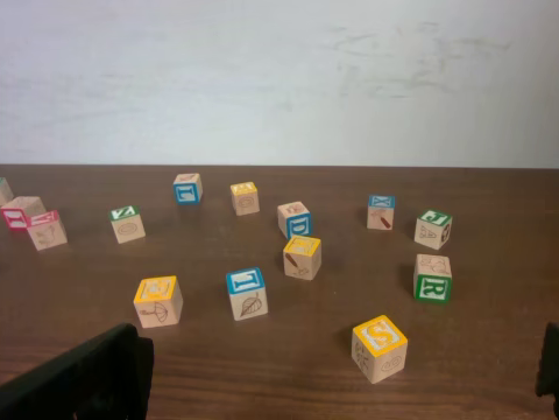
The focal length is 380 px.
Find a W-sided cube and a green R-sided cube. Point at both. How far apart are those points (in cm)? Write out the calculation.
W-sided cube: pixel (245, 284), depth ≈ 32.2 cm
Green R-sided cube: pixel (431, 280), depth ≈ 33.6 cm
Difference across the image ≈ 16.3 cm
Depth difference = 33.6 − 32.2 = 1.4 cm
Total distance = √(difference across the image² + depth difference²) = √(16.3² + 1.4²) = 16.4 cm
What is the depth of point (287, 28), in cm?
52.4
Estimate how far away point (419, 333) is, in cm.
31.4
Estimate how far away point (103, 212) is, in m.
0.496
